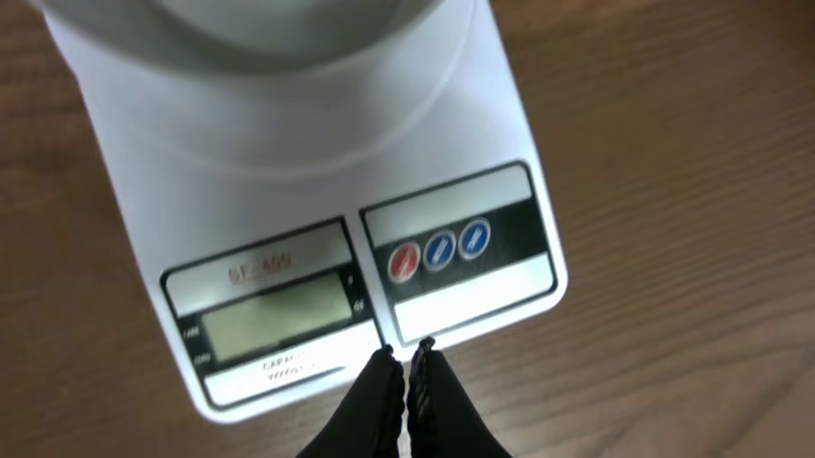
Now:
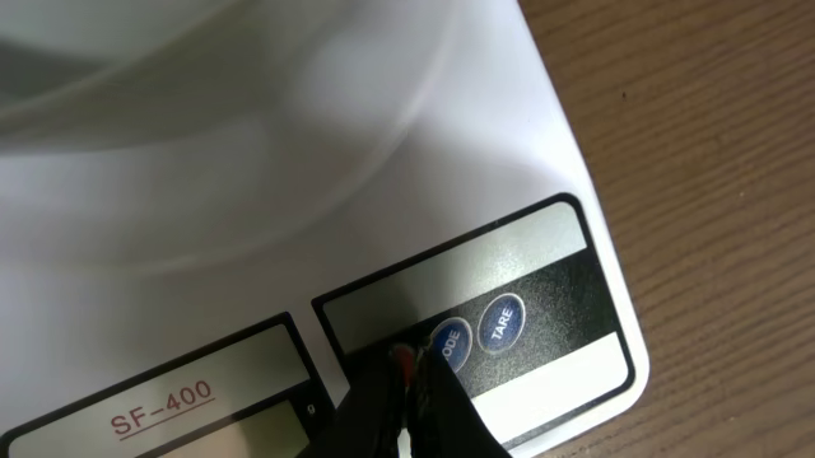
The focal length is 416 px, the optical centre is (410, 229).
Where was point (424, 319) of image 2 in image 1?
[427, 230]
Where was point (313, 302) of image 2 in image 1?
[360, 210]
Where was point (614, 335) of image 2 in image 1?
[545, 254]
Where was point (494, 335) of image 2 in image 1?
[469, 245]
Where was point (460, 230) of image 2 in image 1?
[453, 175]
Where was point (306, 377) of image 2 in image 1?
[349, 258]
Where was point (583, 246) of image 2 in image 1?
[529, 195]
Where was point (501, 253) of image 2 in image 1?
[477, 194]
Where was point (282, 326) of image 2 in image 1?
[338, 223]
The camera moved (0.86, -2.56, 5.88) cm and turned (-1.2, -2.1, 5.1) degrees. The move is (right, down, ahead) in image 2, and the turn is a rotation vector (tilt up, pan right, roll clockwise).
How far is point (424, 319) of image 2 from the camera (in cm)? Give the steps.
In image 1: (427, 230)
Lens distortion: small
With the camera's turn undone = (427, 230) rotated by (1.2, 2.1, -5.1) degrees = (442, 219)
Disparity in y = 219 - 319 = -100 px
Pixels from centre = 219 - 229 = -10 px
Depth = (focal length * move down - pixels from centre * move ahead) / disparity = (416 * (-2.56) - (-10) * 5.88) / (-100) = (-1064.96 - (-58.8)) / (-100) = -1006.16 / (-100) = 10.1 cm
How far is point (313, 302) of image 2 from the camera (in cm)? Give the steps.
In image 1: (360, 210)
Lens distortion: small
With the camera's turn undone = (360, 210) rotated by (1.2, 2.1, -5.1) degrees = (373, 205)
Disparity in y = 205 - 302 = -97 px
Pixels from centre = 205 - 229 = -24 px
Depth = (focal length * move down - pixels from centre * move ahead) / disparity = (416 * (-2.56) - (-24) * 5.88) / (-97) = (-1064.96 - (-141.12)) / (-97) = -923.84 / (-97) = 9.5 cm
